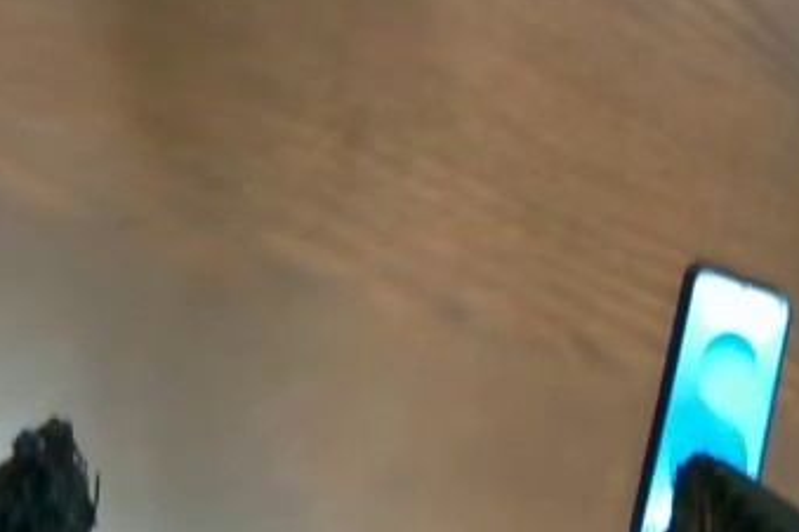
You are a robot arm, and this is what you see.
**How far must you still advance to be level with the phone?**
0.273 meters.

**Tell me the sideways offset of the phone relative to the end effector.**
Right by 0.190 meters.

